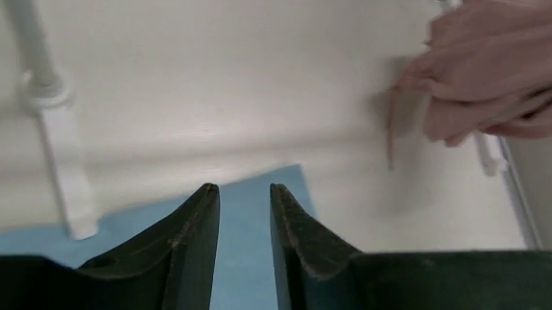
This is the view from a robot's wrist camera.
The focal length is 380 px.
Must the end effector translate rightward to align with the pink garment at [495, 77]?
A: No
B: Yes
B
Give the depth of the pink garment at [495, 77] relative to the camera.
A: 117 cm
B: 71 cm
C: 43 cm
D: 194 cm
C
